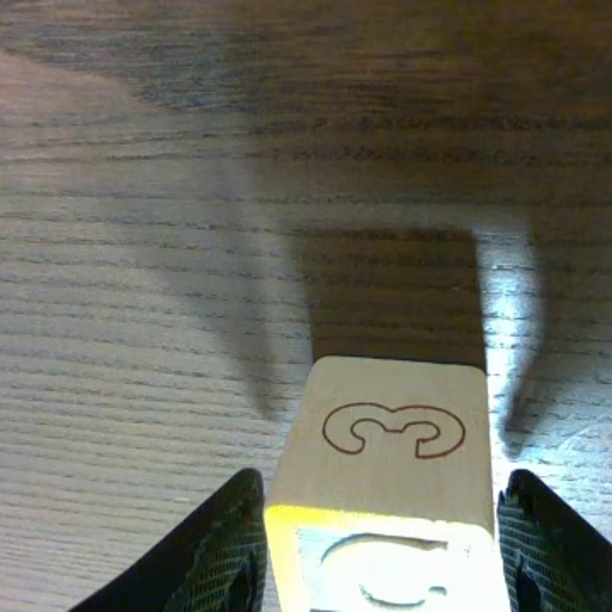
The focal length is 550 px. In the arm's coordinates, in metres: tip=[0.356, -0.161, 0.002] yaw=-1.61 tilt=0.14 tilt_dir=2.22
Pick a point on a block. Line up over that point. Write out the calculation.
Block: pixel (379, 509)
Spot straight below the gripper: (372, 501)
Gap right in the picture ~ 0.003 m
Gap up in the picture ~ 0.020 m
Picture right, in the arm's axes = (cos(yaw), sin(yaw)) = (cos(-1.61), sin(-1.61)) = (-0.039, -0.999)
Picture up, in the arm's axes = (-sin(yaw), cos(yaw)) = (0.999, -0.039)
Move = gap right * picture right + gap up * picture up = 0.003 * (-0.039, -0.999) + 0.020 * (0.999, -0.039) = (0.020, -0.004) m
Target = tip + move = (0.356, -0.161) + (0.020, -0.004) = (0.376, -0.165) m
Distance to move = sqrt(0.020**2 + (-0.004)**2) = 0.02040 m
Lined up to begin with (within 0.02 m)? 0.02040 >= 0.02, so no
